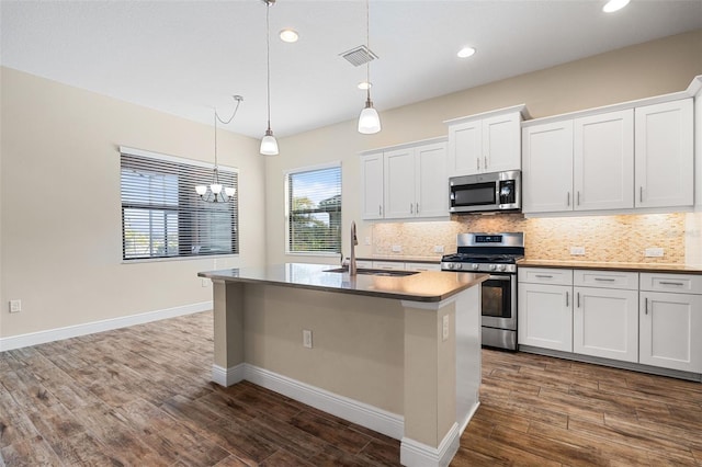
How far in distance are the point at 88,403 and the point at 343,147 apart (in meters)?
4.41

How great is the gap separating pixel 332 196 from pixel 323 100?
164 cm

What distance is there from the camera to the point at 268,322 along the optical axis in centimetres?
268

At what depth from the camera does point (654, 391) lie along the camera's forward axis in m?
2.56

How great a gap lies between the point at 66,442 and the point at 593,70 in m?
5.45

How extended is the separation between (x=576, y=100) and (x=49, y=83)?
6.02m

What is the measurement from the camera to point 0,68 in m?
3.57

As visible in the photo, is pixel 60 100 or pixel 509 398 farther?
pixel 60 100

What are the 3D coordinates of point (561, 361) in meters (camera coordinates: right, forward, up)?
(2.04, 3.22, -1.24)

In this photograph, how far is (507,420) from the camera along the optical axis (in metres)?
2.19

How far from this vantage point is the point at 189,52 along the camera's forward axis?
3.33 m

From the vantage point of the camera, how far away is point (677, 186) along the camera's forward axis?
2920 millimetres

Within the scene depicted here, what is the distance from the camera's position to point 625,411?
7.46 ft

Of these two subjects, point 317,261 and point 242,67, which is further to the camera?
point 317,261

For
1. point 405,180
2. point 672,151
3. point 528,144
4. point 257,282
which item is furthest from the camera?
point 405,180

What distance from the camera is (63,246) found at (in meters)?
4.02

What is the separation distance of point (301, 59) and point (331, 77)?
19.4 inches

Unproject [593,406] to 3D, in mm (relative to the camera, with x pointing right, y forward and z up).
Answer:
(1729, 2355, -1229)

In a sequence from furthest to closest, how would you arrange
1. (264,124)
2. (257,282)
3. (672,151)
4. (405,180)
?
1. (264,124)
2. (405,180)
3. (672,151)
4. (257,282)

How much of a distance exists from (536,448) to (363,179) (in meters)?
3.69

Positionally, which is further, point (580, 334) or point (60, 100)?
point (60, 100)

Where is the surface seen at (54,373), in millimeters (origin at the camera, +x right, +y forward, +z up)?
(-2712, 3025, -1278)

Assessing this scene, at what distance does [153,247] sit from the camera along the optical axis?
4918mm
